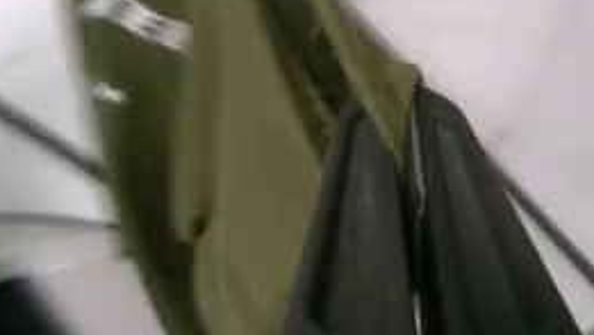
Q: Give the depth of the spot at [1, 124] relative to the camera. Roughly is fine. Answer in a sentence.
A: The distance between the lens and the spot at [1, 124] is 113 centimetres.
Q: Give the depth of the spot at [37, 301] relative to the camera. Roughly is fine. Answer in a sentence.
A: The distance between the lens and the spot at [37, 301] is 78 centimetres.
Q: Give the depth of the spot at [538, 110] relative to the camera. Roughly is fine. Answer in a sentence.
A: The distance between the lens and the spot at [538, 110] is 119 centimetres.
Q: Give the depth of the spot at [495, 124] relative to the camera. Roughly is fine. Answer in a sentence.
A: The distance between the lens and the spot at [495, 124] is 118 centimetres.
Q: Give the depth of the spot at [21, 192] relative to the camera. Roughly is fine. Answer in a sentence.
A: The distance between the lens and the spot at [21, 192] is 109 centimetres.
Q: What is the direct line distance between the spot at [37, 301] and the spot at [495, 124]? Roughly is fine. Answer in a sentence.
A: From the spot at [37, 301] to the spot at [495, 124] it is 74 centimetres.
